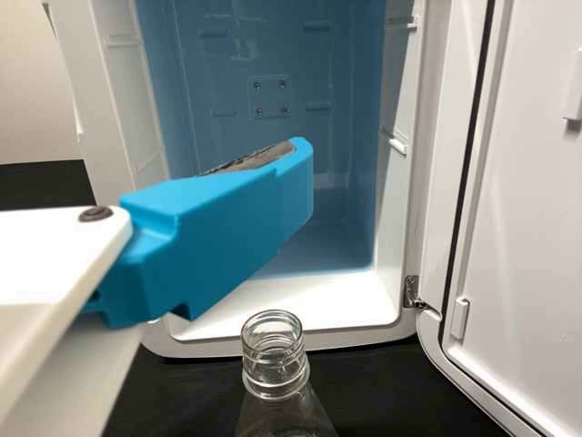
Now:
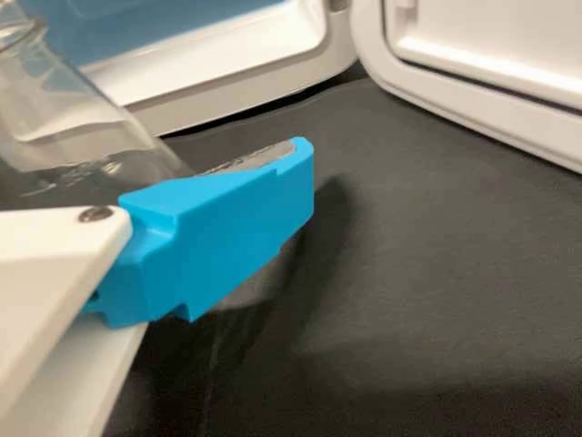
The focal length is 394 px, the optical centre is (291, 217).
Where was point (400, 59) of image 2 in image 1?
[447, 358]
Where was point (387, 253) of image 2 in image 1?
out of view
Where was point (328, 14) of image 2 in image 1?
[401, 307]
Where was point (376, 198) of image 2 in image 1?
out of view
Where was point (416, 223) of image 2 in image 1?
out of view
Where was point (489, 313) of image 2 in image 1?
out of view
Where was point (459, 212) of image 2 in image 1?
out of view
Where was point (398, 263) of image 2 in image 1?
out of view
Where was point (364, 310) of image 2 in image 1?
out of view
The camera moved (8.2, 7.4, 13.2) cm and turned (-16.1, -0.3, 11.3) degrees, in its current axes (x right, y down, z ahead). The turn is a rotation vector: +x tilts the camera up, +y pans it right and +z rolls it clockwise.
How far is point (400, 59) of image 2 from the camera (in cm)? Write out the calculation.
Same point in image 1: (447, 358)
Lens distortion: small
Corrected for the turn = (447, 358) rotated by (16.1, 0.3, -11.3) degrees = (455, 211)
Disparity in y = 211 - 59 = 152 px
Pixels from centre = 211 - 217 = -6 px
Depth = (focal length × move down - pixels from centre × move ahead) / disparity = (394 × 7.4 - (-6) × 13.2) / 152 = (2915.6 - (-79.2)) / 152 = 2994.8 / 152 = 19.7 cm
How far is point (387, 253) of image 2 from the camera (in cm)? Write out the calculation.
Same point in image 1: out of view, so can't triangulate
Depth ≈ 15.0 cm
